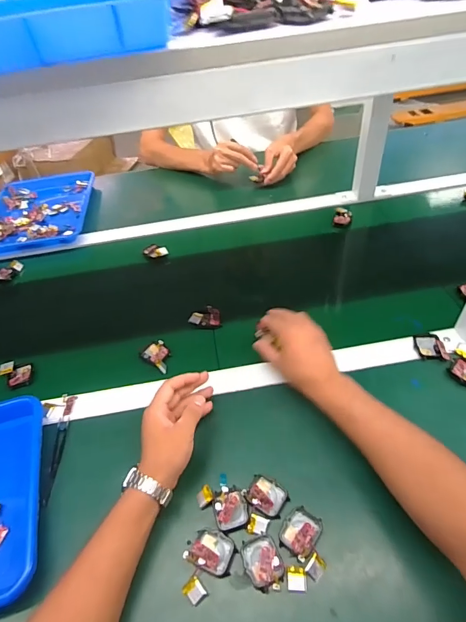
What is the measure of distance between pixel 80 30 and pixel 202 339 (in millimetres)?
442

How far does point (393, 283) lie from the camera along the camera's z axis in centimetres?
95.0

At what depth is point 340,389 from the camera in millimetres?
462

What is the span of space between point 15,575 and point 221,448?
0.25 metres

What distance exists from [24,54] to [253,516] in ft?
1.56

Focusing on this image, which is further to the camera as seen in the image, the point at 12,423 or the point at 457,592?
the point at 12,423

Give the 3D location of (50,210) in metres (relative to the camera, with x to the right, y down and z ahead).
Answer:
(-0.442, -0.242, 0.936)

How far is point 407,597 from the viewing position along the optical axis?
380 mm

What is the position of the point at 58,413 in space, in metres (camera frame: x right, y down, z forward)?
(-0.250, 0.146, 0.553)

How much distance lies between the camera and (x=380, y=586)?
389mm

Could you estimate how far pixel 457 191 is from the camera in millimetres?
840

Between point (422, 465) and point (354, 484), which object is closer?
point (422, 465)

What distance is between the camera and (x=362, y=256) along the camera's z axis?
0.98 m

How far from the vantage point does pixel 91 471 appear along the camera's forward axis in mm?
517

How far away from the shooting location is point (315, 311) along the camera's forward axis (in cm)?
128.5

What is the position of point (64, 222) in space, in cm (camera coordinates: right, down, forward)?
(-39.1, -20.6, 89.6)

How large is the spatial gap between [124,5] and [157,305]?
4.358 ft

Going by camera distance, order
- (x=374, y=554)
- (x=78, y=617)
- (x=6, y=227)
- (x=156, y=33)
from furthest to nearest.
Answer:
(x=6, y=227) > (x=374, y=554) > (x=78, y=617) > (x=156, y=33)

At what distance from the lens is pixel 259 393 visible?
0.53 m

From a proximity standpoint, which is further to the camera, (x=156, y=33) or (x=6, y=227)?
(x=6, y=227)

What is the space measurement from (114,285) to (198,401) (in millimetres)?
1155

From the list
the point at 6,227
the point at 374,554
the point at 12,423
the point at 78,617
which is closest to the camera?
the point at 78,617

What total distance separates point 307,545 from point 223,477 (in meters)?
0.12
